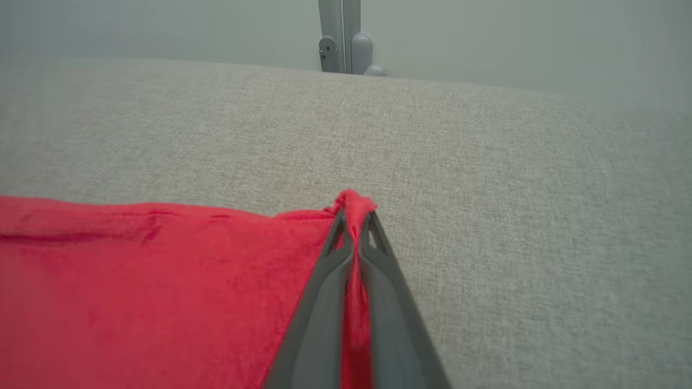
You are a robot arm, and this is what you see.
> Along the optical axis, what's the offset from the spot at [564, 354] to the grey upright post at [343, 38]? No need to be exact.
389 millimetres
> Along the optical axis, what's the offset from the spot at [372, 190] to the spot at [313, 99]? No need to be exact.
53 millimetres
> Along the optical axis, what's the offset from the spot at [197, 240] to the spot at [418, 156]? No need to be exact.
36 millimetres
